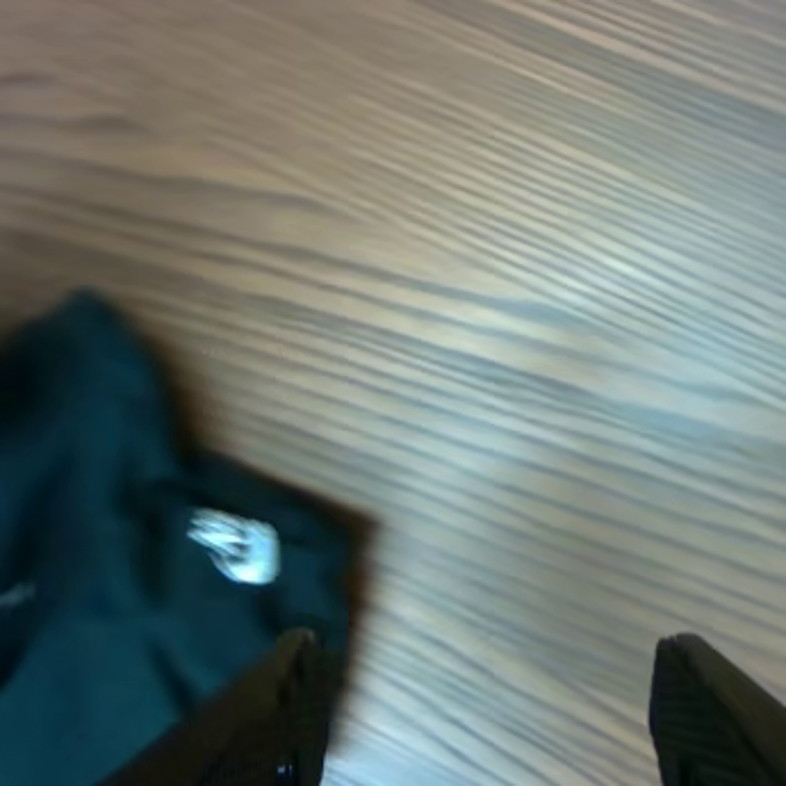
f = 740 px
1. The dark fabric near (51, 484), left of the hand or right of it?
Left
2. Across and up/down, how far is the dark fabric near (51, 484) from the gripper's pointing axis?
Left 15.8 cm / down 6.6 cm
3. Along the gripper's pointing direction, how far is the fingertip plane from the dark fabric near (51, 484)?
15.5 cm
